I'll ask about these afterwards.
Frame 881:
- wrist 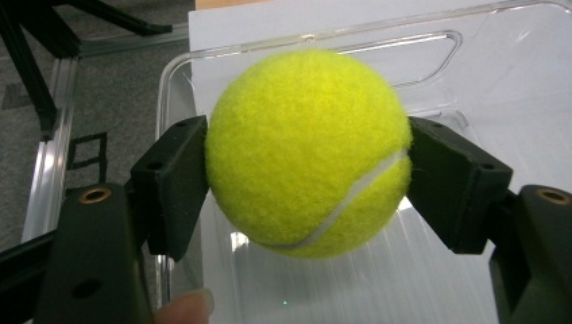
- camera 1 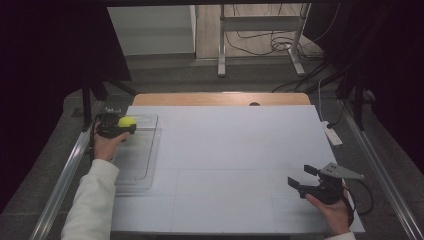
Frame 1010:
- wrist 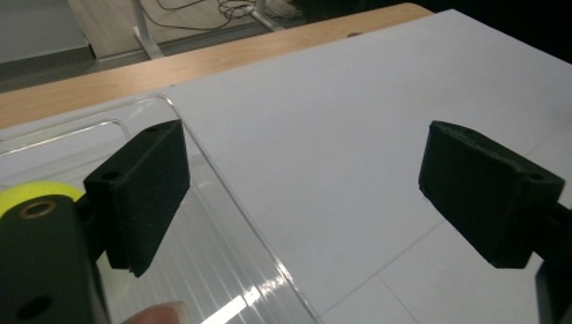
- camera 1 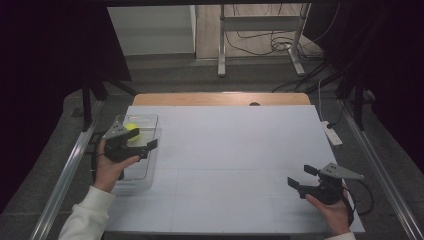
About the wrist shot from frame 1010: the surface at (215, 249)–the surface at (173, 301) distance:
0.04 m
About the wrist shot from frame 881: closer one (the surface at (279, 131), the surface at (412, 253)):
the surface at (279, 131)
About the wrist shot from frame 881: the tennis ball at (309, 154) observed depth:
0.08 m
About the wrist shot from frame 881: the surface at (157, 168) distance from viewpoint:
0.08 m
